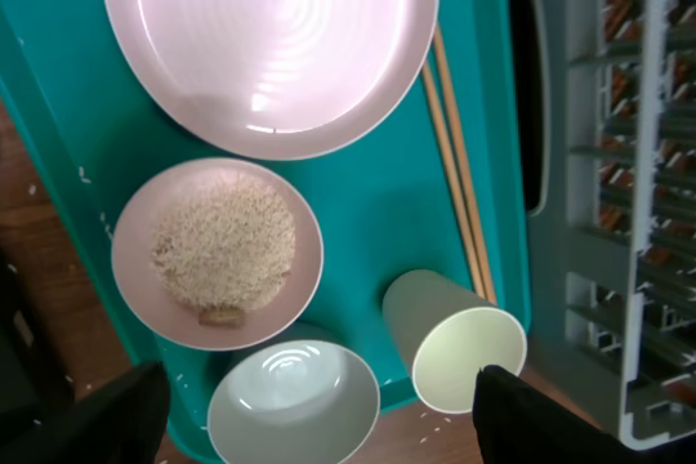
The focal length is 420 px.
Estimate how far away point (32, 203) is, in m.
0.257
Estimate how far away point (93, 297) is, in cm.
28.3
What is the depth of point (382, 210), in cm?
30.3
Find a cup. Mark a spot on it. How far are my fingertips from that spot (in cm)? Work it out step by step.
Where the fingertips would meet: pixel (319, 381), depth ≈ 9.5 cm
Cup: pixel (455, 334), depth ≈ 27.8 cm
Forward = object depth - fingertip depth = 27.8 - 9.5 = 18.3 cm
Right of the fingertips ≈ 8.9 cm
Down from the fingertips ≈ 3.3 cm
Straight-line distance = √(forward² + right² + down²) = √(18.3² + 8.9² + 3.3²) = 20.6 cm
